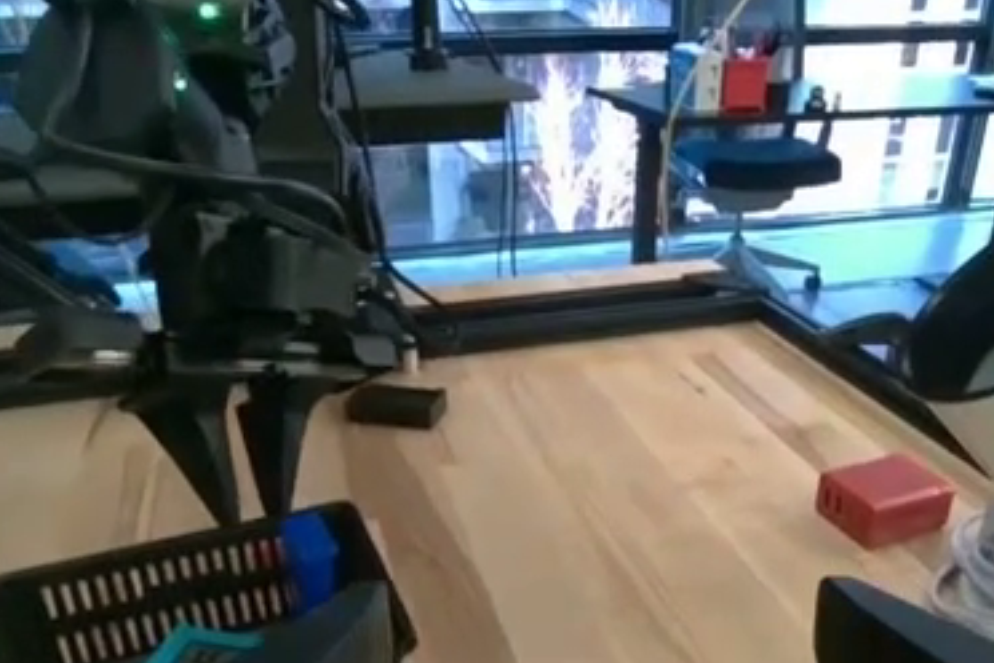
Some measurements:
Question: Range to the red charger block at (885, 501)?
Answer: About 44.9 centimetres

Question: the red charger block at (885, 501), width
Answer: About 6.4 centimetres

